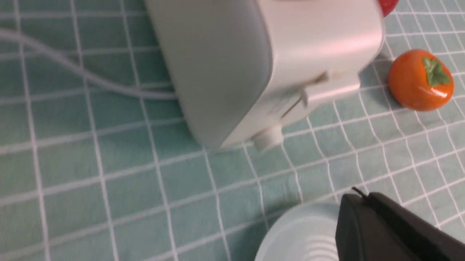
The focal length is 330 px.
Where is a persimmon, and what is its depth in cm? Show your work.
Position in the image: (420, 80)
Edges: (398, 56), (440, 106)
Size in the image = √((440 − 398)² + (106 − 56)²) = 65 px
Real size ≈ 8.6 cm
Distance from the camera = focal length × real size ÷ size in the image = 330 × 8.6 ÷ 65 = 43.7 cm
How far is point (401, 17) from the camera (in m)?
0.539
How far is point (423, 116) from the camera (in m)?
0.481
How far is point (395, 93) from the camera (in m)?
0.452
